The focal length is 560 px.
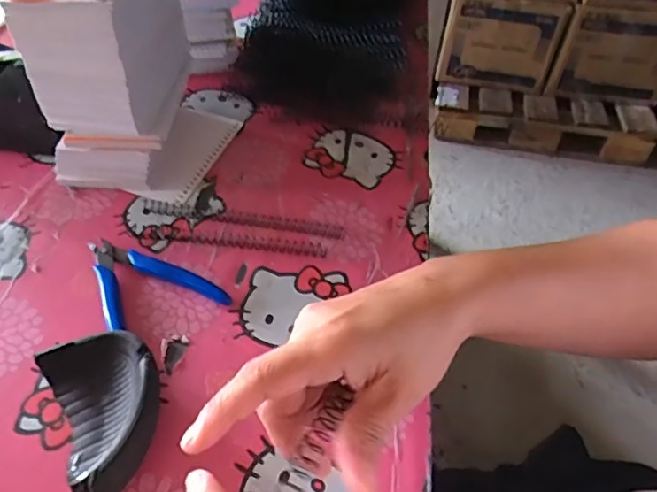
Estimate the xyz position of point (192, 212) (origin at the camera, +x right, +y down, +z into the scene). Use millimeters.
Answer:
(-115, -28, 458)

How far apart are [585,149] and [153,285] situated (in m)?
1.726

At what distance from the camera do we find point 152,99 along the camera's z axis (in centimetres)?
43.1

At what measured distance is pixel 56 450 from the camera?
0.328 meters

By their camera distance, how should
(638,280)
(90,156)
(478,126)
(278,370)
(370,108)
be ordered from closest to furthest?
(278,370), (638,280), (90,156), (370,108), (478,126)

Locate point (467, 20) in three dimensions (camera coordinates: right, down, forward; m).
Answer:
(0.428, -0.703, 1.755)

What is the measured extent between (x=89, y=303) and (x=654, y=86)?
1.917m

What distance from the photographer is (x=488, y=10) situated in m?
1.729

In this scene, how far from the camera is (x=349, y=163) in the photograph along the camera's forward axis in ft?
1.702

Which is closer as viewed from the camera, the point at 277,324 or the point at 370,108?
the point at 277,324

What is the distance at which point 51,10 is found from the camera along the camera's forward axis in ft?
1.166

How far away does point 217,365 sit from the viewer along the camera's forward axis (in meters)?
0.375

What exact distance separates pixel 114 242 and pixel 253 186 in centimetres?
12.9

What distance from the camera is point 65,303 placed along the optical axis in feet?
1.304

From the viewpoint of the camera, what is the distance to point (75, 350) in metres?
0.346

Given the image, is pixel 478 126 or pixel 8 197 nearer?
pixel 8 197

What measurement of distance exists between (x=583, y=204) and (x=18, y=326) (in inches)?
63.56

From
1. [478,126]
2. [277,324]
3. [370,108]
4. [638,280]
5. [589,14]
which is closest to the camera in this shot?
[638,280]

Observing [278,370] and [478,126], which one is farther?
[478,126]

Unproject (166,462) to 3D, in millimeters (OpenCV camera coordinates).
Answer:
(-97, 129, 329)

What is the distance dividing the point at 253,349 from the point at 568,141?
66.97 inches

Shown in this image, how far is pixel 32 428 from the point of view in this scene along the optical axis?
13.23 inches

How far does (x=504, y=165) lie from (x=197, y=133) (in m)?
1.387
